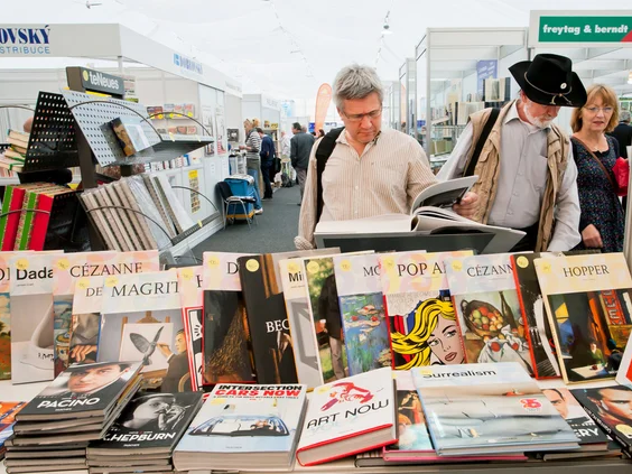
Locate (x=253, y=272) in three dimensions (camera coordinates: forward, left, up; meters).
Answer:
(1.20, 0.16, -0.09)

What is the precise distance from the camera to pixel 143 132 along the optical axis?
2.26m

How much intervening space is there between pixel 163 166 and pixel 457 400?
563cm

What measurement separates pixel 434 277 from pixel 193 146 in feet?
5.97

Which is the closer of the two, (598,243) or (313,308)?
(313,308)

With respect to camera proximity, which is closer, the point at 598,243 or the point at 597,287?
the point at 597,287

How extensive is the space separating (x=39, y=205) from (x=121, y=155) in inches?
18.8

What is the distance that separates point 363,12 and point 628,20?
5.78 meters

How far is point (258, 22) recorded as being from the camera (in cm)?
1036

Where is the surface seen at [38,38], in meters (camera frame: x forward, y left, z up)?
(4.79, 2.76, 1.97)

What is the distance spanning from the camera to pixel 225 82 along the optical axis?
327 inches

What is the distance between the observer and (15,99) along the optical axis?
774cm

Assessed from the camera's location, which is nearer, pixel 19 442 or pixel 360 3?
pixel 19 442

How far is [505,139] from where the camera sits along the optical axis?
2.23 metres

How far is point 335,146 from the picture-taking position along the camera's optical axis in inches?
86.5

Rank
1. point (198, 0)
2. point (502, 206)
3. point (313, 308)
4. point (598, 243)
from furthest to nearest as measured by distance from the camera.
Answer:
point (198, 0), point (598, 243), point (502, 206), point (313, 308)

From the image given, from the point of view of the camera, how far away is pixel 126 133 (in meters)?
2.04

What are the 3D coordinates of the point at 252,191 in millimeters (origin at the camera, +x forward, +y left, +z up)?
(8352, 1104, 802)

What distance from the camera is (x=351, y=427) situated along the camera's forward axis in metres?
0.90

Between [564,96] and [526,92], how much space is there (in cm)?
16

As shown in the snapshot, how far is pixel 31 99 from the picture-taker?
7564mm

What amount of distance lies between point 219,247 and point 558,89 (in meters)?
5.11

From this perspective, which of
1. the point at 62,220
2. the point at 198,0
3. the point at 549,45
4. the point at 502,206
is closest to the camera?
the point at 62,220
